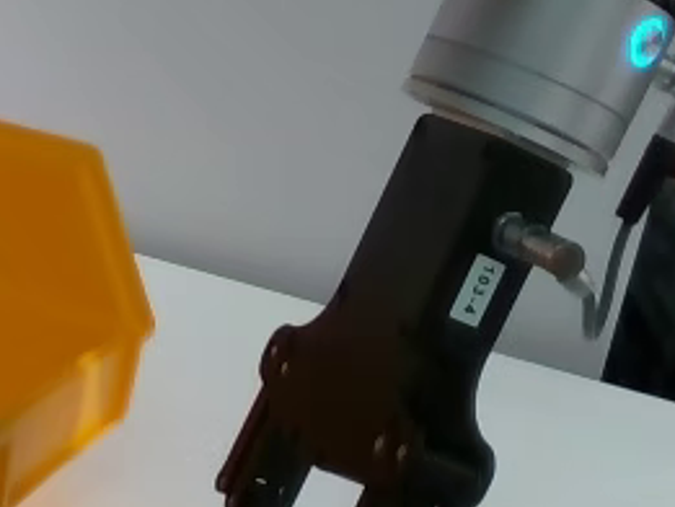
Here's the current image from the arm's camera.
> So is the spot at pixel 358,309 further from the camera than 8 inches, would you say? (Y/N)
Y
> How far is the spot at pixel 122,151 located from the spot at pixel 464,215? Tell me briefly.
Around 21.3 inches, point to point.
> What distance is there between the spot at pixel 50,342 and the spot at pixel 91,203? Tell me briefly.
Straight line: 2.1 inches.
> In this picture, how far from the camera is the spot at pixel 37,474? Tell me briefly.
Roughly 19.5 inches.
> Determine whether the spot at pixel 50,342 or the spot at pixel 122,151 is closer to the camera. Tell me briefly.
The spot at pixel 50,342, I think.
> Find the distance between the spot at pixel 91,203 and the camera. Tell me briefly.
It's roughly 22.1 inches from the lens.
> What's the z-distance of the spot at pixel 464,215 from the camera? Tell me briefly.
Looks like 15.1 inches.
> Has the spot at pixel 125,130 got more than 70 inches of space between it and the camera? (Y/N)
N
